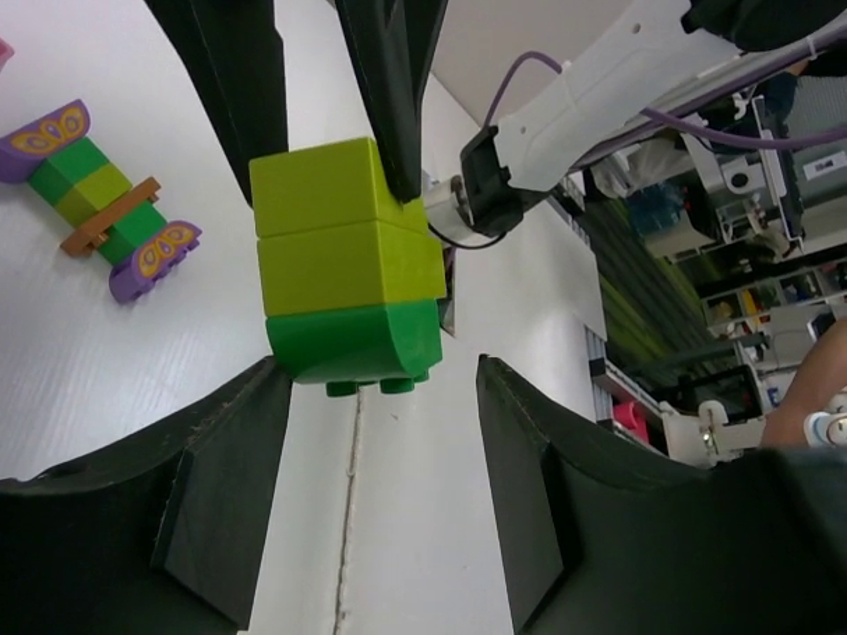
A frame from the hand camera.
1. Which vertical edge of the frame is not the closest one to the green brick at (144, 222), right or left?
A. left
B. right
B
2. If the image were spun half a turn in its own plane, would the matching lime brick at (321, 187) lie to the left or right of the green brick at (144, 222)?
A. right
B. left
B
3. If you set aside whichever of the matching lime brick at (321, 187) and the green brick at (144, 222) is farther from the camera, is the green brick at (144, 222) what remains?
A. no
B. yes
A
